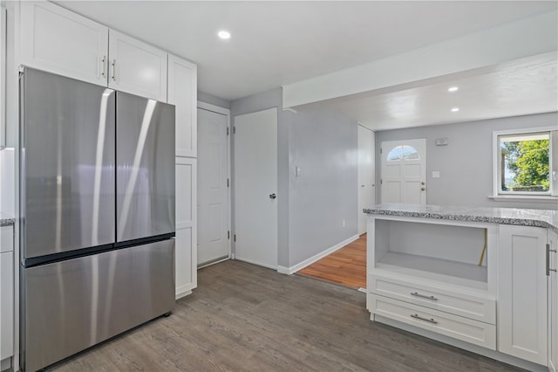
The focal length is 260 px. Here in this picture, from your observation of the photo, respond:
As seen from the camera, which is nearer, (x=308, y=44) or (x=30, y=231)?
(x=30, y=231)

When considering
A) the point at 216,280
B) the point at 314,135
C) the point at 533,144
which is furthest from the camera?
the point at 533,144

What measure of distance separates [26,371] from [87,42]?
218cm

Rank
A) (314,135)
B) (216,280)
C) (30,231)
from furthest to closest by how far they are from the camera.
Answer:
(314,135)
(216,280)
(30,231)

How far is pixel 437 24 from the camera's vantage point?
2014 millimetres

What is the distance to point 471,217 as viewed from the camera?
1.80 meters

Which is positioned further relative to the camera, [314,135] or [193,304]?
[314,135]

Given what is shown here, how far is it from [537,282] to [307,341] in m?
1.52

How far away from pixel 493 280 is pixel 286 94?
2.72 meters

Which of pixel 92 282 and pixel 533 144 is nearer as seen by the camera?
pixel 92 282

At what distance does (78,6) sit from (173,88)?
2.78ft

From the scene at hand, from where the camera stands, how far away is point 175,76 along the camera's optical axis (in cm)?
252

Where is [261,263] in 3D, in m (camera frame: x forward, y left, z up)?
(3.63, 0.24, -1.07)

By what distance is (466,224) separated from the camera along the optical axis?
1.83m

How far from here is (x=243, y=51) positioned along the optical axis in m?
2.45

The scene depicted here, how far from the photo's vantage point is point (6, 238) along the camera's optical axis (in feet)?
5.27

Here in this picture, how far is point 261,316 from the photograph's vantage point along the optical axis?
232 cm

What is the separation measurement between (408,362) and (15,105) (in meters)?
3.06

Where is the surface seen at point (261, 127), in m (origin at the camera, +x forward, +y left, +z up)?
(3.60, 0.25, 0.81)

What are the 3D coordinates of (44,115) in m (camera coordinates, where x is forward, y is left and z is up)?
(1.62, 1.45, 0.43)

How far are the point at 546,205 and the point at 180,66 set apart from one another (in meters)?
6.28

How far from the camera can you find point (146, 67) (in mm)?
2277

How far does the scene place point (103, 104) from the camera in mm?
1873
